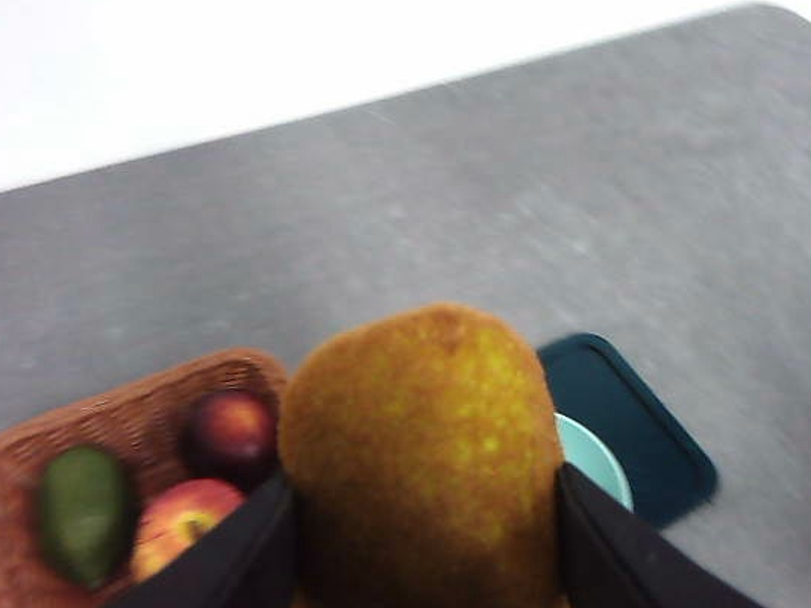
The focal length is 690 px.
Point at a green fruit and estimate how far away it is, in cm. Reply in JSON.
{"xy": [82, 508], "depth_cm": 39.6}
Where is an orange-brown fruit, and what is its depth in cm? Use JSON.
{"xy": [423, 481], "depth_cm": 10.2}
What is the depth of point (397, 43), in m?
0.73
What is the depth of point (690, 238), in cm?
67.5
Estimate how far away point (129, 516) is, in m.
0.41
